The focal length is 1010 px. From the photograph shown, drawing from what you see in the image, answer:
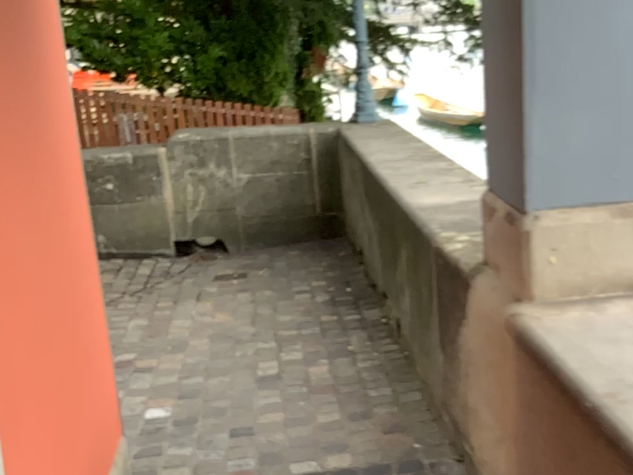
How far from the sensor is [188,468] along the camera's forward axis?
10.9ft

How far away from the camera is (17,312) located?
1.93m

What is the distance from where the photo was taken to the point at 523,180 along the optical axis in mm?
2481

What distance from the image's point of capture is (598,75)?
2.43 meters

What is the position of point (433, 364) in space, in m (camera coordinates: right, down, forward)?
(0.40, 0.43, 3.40)

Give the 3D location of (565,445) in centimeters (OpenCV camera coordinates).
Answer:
(46, 39, 184)

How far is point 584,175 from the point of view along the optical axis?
2443mm

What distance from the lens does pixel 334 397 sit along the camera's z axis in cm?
388

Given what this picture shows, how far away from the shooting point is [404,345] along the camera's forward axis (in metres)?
4.11

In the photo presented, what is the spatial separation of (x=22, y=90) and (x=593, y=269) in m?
1.36

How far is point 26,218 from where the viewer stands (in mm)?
2099

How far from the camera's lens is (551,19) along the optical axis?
2.34 meters

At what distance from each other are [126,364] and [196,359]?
1.02 feet

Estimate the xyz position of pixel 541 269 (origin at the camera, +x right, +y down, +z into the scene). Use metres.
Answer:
(0.55, 0.08, 2.46)
